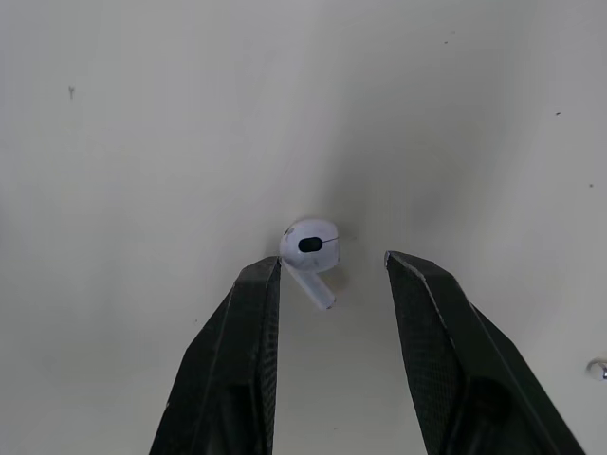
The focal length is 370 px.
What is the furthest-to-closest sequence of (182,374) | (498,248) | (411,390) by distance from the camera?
(498,248), (411,390), (182,374)

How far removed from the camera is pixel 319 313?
117mm

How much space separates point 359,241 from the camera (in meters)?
0.11

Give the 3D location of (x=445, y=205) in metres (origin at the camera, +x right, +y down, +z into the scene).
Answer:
(0.041, -0.007, 0.109)

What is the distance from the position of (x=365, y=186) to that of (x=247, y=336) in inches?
2.32

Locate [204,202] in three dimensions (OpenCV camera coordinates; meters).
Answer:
(-0.030, -0.008, 0.108)

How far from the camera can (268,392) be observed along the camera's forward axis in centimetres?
7.1

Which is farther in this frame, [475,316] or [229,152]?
[229,152]

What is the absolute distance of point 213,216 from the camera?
0.11 m

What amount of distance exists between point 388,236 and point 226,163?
5.2cm

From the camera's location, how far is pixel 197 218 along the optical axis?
11.0cm

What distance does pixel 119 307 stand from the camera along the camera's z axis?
0.12 m

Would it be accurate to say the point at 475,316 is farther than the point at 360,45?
No

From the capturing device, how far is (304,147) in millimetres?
103

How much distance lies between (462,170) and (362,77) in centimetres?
3.9

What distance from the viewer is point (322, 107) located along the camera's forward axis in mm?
100

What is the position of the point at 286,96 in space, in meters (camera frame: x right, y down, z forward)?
(-0.005, -0.036, 0.099)

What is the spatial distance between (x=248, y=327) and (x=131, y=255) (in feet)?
0.21

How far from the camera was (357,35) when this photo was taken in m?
0.10

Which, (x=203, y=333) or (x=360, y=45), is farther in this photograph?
(x=360, y=45)

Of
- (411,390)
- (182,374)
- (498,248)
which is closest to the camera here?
(182,374)
